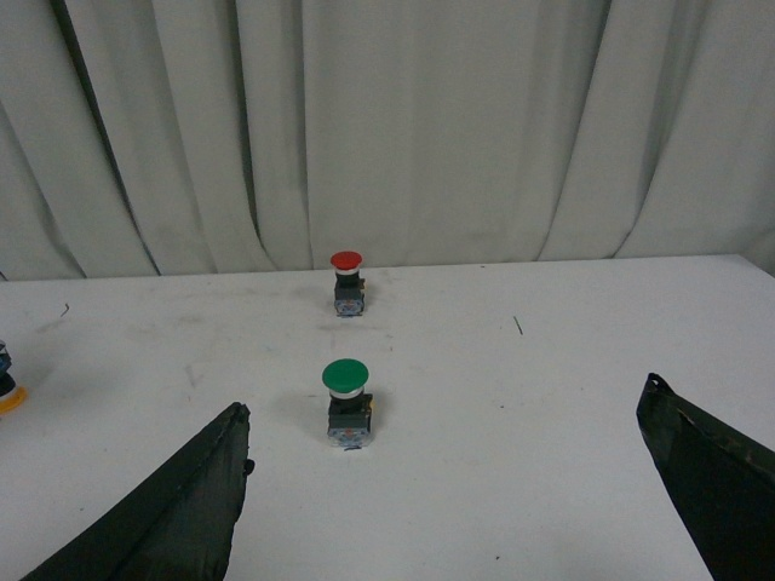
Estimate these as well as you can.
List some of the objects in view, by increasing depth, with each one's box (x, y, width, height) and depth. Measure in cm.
- green push button: [322, 358, 46, 35]; 39.3 cm
- red push button: [331, 251, 31, 20]; 57.4 cm

